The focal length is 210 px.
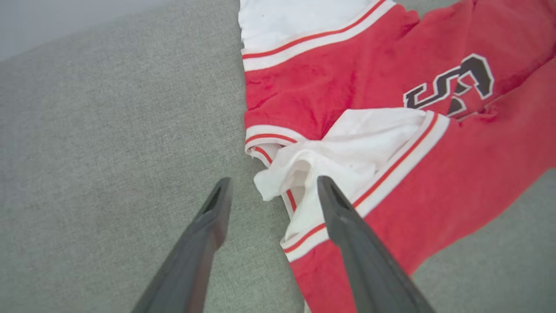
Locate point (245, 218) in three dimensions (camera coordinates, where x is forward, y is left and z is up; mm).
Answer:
(177, 25, -59)

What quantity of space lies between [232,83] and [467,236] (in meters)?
0.256

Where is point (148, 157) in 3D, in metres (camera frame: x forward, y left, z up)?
(0.193, 0.116, -0.009)

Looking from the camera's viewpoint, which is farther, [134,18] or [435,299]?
[134,18]

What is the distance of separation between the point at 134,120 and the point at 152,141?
31mm

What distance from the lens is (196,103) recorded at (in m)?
0.208

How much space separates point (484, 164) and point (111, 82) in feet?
1.218

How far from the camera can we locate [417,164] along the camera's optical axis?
0.606ft

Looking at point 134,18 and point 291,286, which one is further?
point 134,18

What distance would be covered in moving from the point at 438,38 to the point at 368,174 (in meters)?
0.177

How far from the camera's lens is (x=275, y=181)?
16.6 centimetres

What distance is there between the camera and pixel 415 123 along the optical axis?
19.4 cm

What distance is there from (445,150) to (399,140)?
4.2cm

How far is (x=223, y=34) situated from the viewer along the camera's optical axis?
0.774ft

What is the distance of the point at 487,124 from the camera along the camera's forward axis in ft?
0.638

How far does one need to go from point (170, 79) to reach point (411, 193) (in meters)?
0.252

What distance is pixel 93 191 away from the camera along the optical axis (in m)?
0.185

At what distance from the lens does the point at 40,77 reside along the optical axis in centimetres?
22.7

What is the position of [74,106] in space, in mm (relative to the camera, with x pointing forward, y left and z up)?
(212, 206, 41)

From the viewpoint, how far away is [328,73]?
213mm
